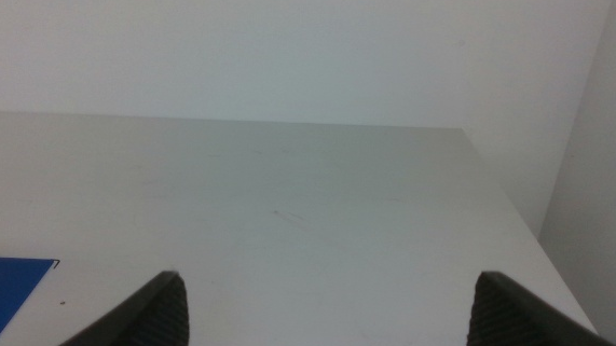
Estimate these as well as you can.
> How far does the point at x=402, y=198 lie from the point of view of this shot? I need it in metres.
0.494 m
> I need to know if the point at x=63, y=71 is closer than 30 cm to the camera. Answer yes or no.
no
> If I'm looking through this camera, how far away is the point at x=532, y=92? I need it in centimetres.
64.4 cm
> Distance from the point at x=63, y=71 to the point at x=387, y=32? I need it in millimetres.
413 mm
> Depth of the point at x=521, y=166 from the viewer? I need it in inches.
27.4 in
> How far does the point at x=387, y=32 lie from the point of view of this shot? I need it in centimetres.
60.6 cm
